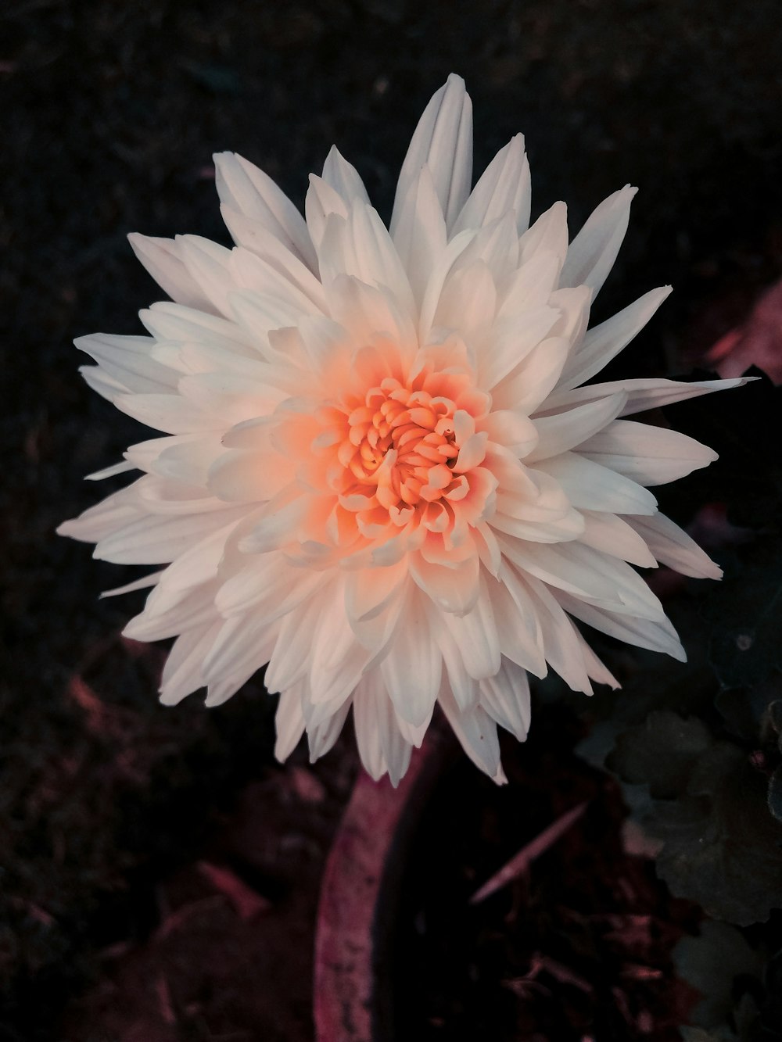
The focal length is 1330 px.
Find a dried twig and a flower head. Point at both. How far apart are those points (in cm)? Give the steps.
Dried twig: pixel (529, 854), depth ≈ 33.4 cm
Flower head: pixel (393, 451), depth ≈ 23.6 cm
Difference across the image ≈ 10.2 cm
Depth difference = 33.4 − 23.6 = 9.8 cm
Total distance = √(difference across the image² + depth difference²) = √(10.2² + 9.8²) = 14.1 cm
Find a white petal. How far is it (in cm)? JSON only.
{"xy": [641, 393], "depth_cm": 23.5}
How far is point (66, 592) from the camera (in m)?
0.443
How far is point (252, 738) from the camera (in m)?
0.420
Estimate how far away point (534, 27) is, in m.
0.451
